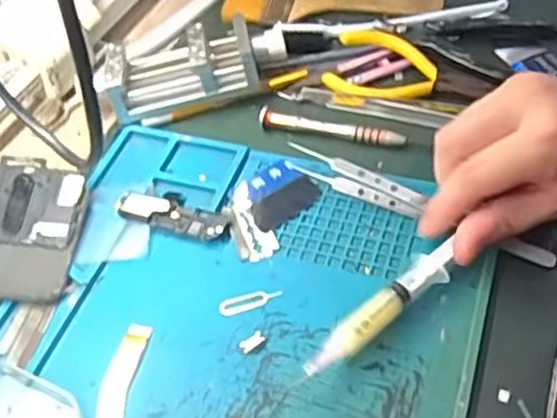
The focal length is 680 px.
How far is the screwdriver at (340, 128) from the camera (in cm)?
43.0
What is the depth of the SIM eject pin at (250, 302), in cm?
35.3
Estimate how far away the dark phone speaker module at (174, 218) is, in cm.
39.5
